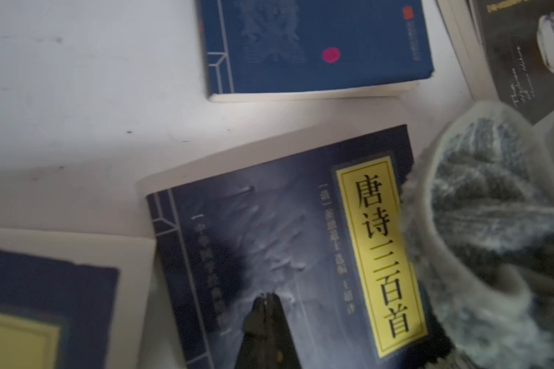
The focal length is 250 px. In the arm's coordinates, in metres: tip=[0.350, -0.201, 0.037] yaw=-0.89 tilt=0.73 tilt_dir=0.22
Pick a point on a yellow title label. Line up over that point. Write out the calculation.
Yellow title label: at (379, 255)
Spot straight below the gripper: (254, 296)
Gap right in the image ~ 0.062 m
Gap up in the image ~ 0.013 m
Image right, in the arm's axes = (cos(yaw), sin(yaw)) = (cos(-0.89), sin(-0.89)) = (0.629, -0.777)
Image up, in the arm's axes = (-sin(yaw), cos(yaw)) = (0.777, 0.629)
Move = gap right * image right + gap up * image up = 0.062 * (0.629, -0.777) + 0.013 * (0.777, 0.629) = (0.049, -0.040) m
Goal = tip + move = (0.350, -0.201) + (0.049, -0.040) = (0.399, -0.241) m
Length of the move = sqrt(0.049**2 + (-0.040)**2) = 0.063 m
Lined up before moving (within 0.02 m)? 0.063 >= 0.02, so no
